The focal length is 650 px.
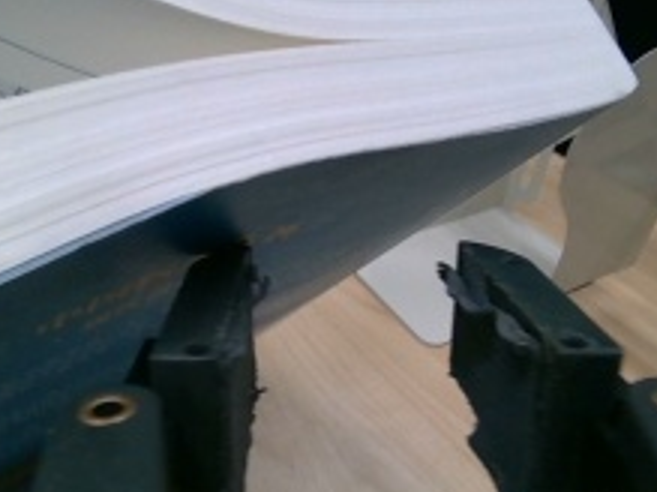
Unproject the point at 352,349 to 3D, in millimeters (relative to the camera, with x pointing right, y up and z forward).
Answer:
(12, -52, 330)

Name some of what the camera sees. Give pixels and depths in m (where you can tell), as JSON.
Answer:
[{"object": "white page block", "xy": [160, 172]}, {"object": "rack", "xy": [415, 286], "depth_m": 0.374}]

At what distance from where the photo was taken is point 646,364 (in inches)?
13.63

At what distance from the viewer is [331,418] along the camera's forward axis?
0.966 ft

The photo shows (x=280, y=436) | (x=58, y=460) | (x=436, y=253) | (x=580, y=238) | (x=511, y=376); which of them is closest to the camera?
(x=58, y=460)

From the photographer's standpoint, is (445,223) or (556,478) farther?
(445,223)

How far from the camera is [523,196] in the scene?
1.469 feet

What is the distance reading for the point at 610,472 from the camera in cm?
7.3

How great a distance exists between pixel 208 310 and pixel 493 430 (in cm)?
4.1

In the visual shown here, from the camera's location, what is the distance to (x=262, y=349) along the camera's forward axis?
1.059ft

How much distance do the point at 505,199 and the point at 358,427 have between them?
222 mm

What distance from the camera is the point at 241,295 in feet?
0.277

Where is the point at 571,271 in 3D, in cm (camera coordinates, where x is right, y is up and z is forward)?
(12.7, -1.3, 34.8)

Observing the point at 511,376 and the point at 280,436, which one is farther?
the point at 280,436

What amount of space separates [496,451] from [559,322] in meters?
0.020

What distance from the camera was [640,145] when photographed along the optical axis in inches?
12.05

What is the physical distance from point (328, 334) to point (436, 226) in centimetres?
12.7

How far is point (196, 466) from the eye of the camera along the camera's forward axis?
0.236ft
